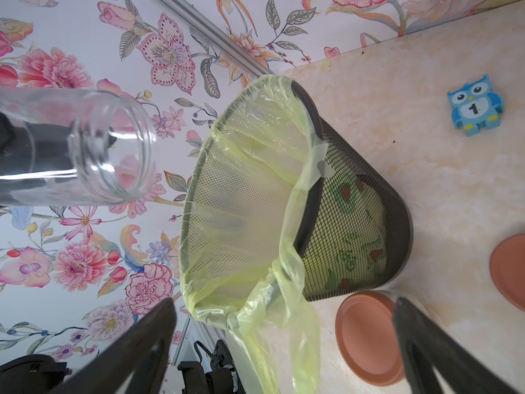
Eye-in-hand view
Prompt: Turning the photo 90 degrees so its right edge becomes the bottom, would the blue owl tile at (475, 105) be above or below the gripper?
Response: Below

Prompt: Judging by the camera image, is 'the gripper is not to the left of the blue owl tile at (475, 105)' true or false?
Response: False

